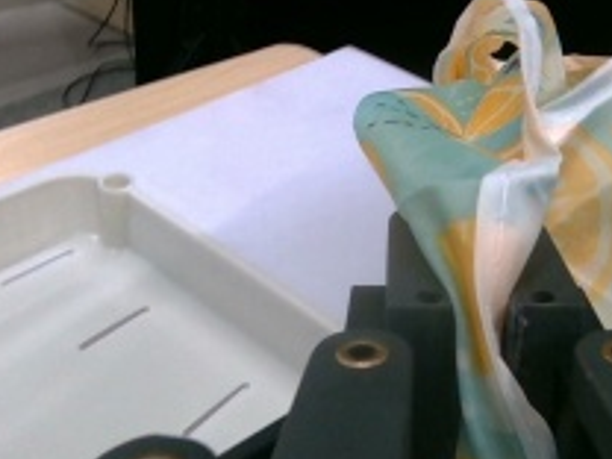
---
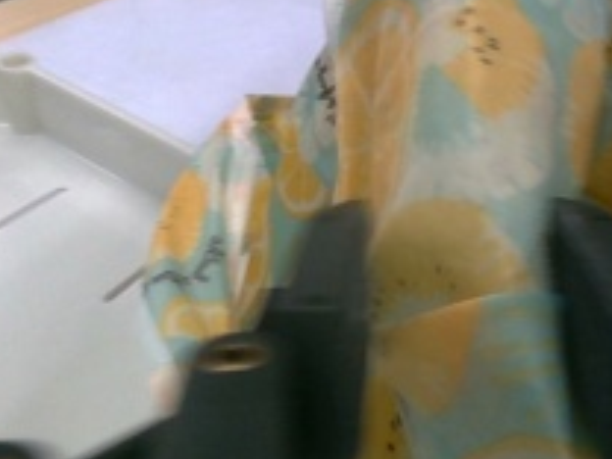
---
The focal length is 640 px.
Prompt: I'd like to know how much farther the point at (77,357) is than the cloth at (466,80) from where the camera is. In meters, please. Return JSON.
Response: {"answer_m": 0.151}

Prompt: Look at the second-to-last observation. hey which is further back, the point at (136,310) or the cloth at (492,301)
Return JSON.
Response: {"answer": "point at (136,310)"}

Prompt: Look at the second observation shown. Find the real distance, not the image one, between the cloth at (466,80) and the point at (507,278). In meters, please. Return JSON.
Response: {"answer_m": 0.031}

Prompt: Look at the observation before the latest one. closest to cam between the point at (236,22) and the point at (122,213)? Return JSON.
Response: {"answer": "point at (122,213)"}

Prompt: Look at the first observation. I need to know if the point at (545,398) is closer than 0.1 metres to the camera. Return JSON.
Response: {"answer": true}

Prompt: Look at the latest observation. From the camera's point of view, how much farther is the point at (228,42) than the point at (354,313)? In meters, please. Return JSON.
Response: {"answer_m": 0.341}

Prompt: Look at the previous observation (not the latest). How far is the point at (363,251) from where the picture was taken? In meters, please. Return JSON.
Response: {"answer_m": 0.368}

